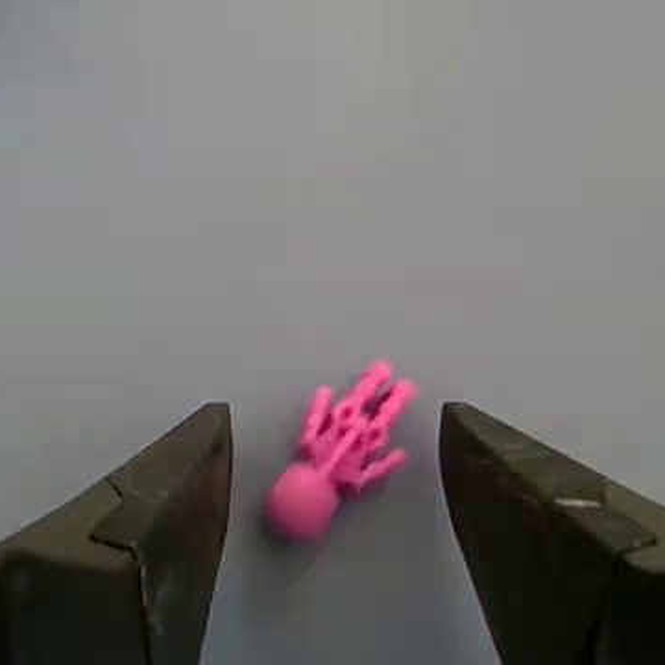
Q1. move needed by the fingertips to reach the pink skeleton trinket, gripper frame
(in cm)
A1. 0.0 cm right, 0.3 cm down and 0.4 cm back.

